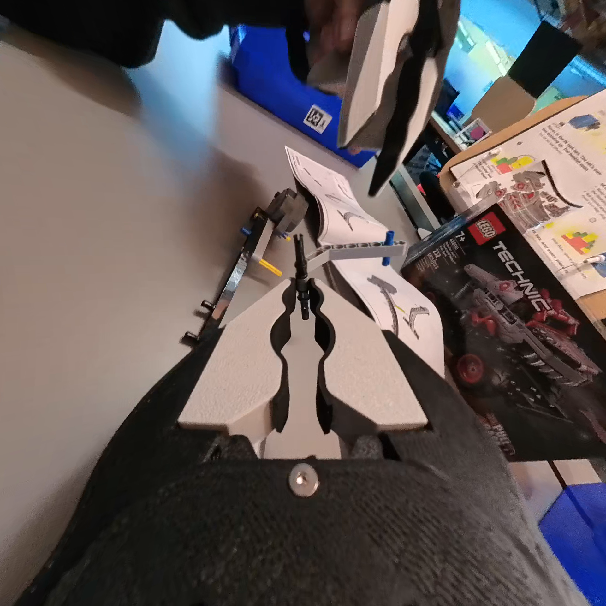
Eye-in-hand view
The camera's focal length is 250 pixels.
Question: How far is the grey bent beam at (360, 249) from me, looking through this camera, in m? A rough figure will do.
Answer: 0.16

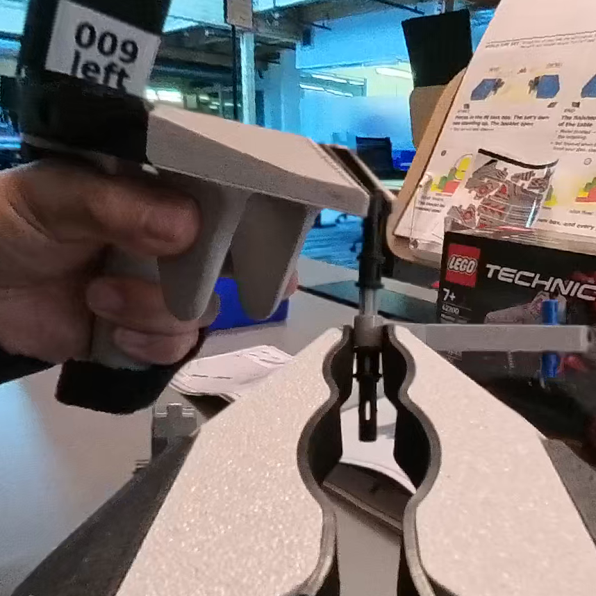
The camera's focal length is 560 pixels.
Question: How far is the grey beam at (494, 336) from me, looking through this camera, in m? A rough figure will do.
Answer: 0.17

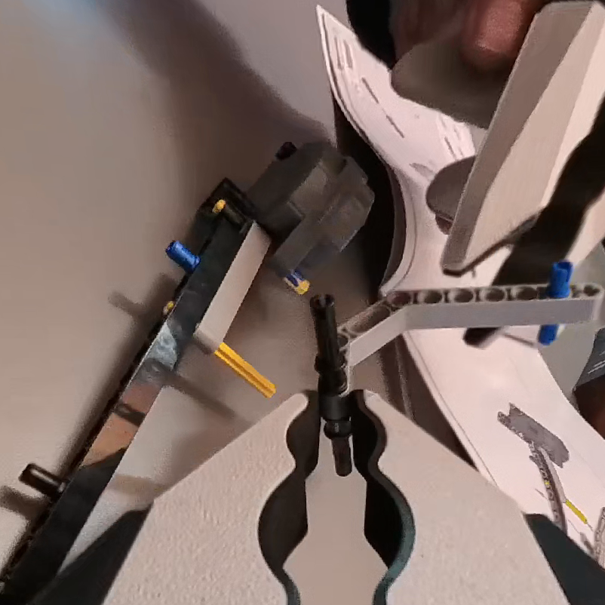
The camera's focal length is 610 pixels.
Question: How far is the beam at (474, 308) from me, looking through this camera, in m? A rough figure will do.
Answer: 0.16

